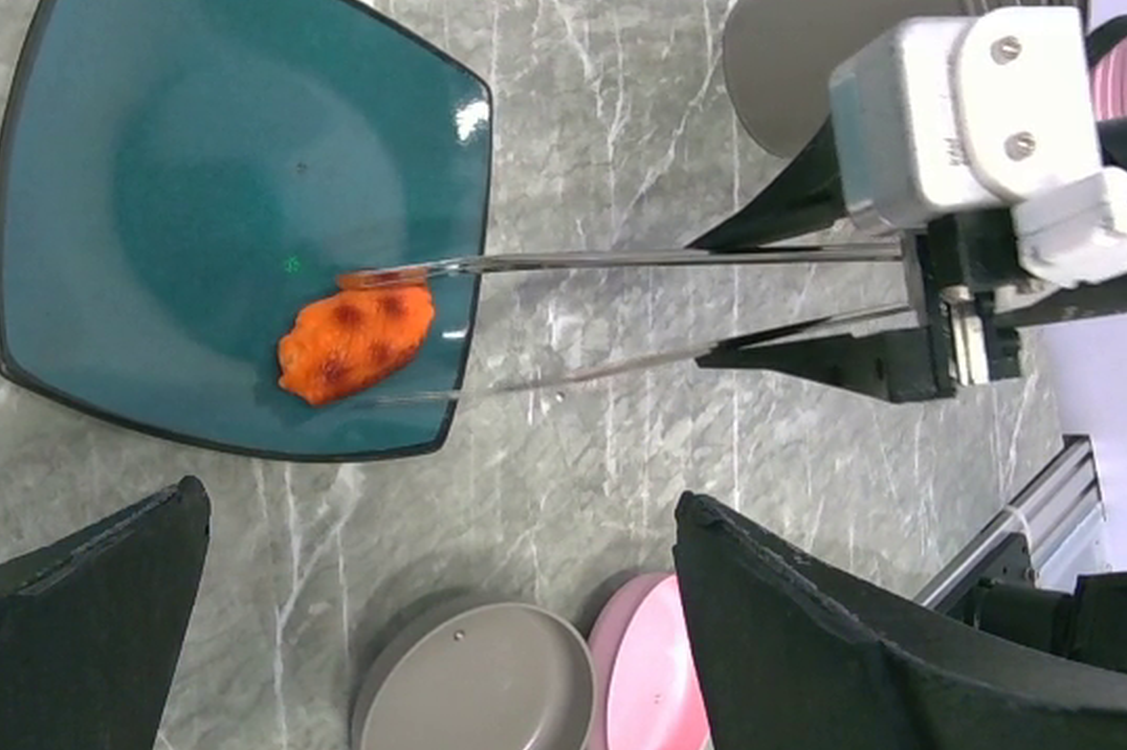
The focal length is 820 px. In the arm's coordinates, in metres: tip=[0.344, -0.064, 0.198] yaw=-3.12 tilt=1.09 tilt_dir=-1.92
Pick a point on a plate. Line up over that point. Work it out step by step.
Plate: pixel (181, 133)
Where the gripper would land: (170, 492)
Gap right in the image ~ -0.008 m
Gap up in the image ~ 0.129 m
Image right, in the arm's axes = (cos(yaw), sin(yaw)) = (cos(-3.12), sin(-3.12)) = (-1.000, -0.022)
Image up, in the arm's axes = (-sin(yaw), cos(yaw)) = (0.022, -1.000)
Move = gap right * image right + gap up * image up = -0.008 * (-1.000, -0.022) + 0.129 * (0.022, -1.000) = (0.011, -0.129) m
Target = tip + move = (0.344, -0.064) + (0.011, -0.129) = (0.355, -0.193) m
Length of the move = sqrt(0.011**2 + (-0.129)**2) = 0.129 m
Lined up before moving (within 0.02 m)? 0.129 >= 0.02, so no
